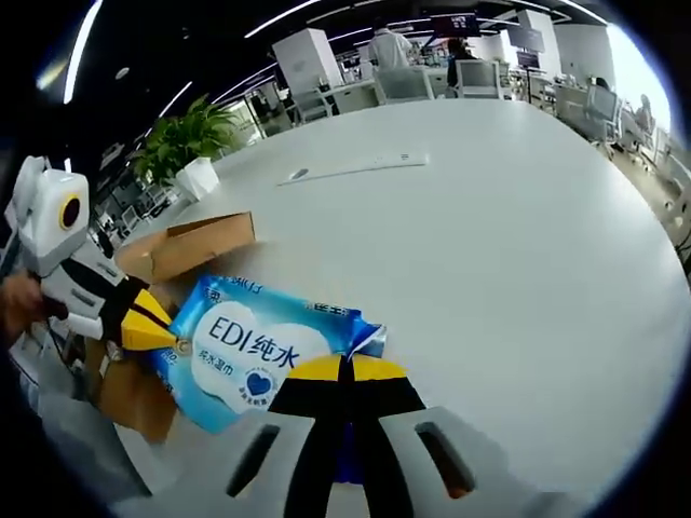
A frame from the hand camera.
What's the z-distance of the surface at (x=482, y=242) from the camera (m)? Estimated at 0.190m.
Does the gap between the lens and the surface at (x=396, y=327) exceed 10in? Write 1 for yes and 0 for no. 0
